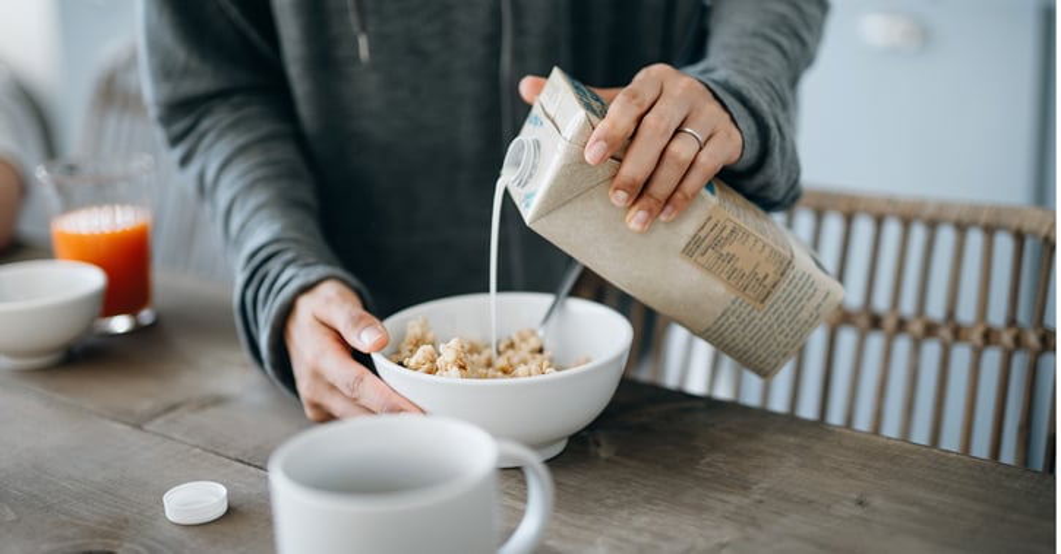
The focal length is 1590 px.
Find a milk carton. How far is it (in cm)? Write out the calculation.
Location: (673, 256)
Endpoints: (515, 139), (808, 332)
Apparent size = √((808 - 515)² + (332 - 139)²) = 351 px
Real size ≈ 19.7 cm
Depth = focal length × real size / apparent size = 1590 × 19.7 / 351 = 89.2 cm
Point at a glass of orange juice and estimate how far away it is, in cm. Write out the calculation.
Location: (107, 230)
Endpoints: (87, 160), (133, 329)
Apparent size = √((133 - 87)² + (329 - 160)²) = 175 px
Real size ≈ 13.5 cm
Depth = focal length × real size / apparent size = 1590 × 13.5 / 175 = 122.7 cm
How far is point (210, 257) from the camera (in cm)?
171.6
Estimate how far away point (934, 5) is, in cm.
161.0
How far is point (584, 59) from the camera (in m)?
1.222
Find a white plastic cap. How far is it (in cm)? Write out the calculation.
Location: (196, 502)
Endpoints: (163, 505), (227, 497)
Apparent size = √((227 - 163)² + (505 - 497)²) = 64 px
Real size ≈ 3.5 cm
Depth = focal length × real size / apparent size = 1590 × 3.5 / 64 = 87.0 cm
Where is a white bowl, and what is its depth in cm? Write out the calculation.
Location: (520, 395)
Endpoints: (373, 360), (622, 369)
Apparent size = √((622 - 373)² + (369 - 360)²) = 249 px
Real size ≈ 13.8 cm
Depth = focal length × real size / apparent size = 1590 × 13.8 / 249 = 88.1 cm
